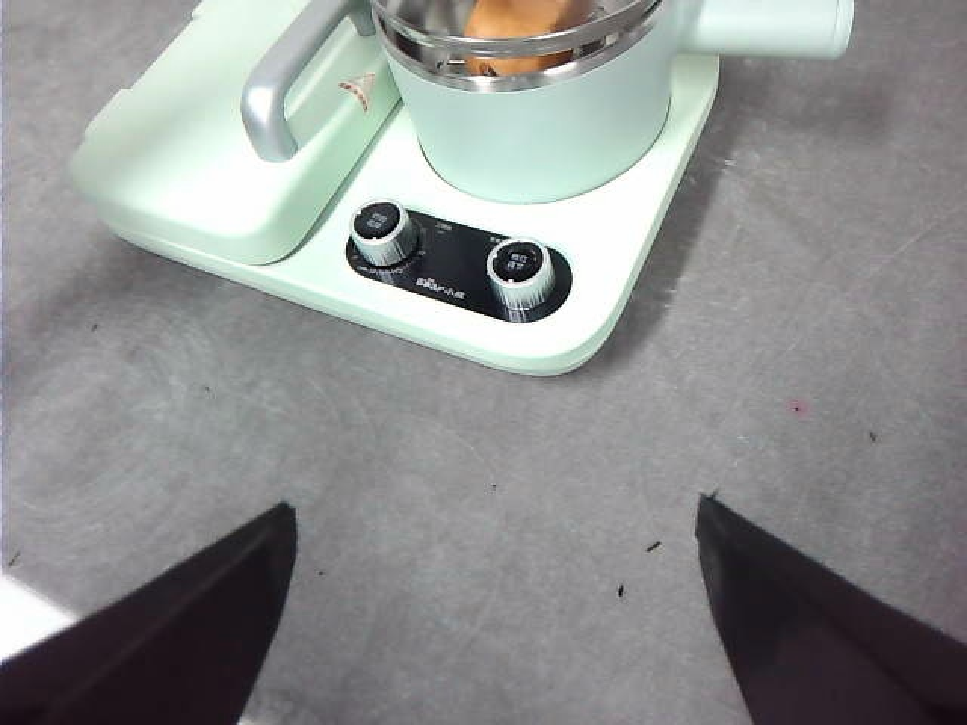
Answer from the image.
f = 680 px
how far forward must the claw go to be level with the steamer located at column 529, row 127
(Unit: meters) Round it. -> ~0.25 m
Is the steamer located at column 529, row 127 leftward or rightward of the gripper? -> right
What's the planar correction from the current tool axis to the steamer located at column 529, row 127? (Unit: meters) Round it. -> 0.02 m to the right and 0.06 m up
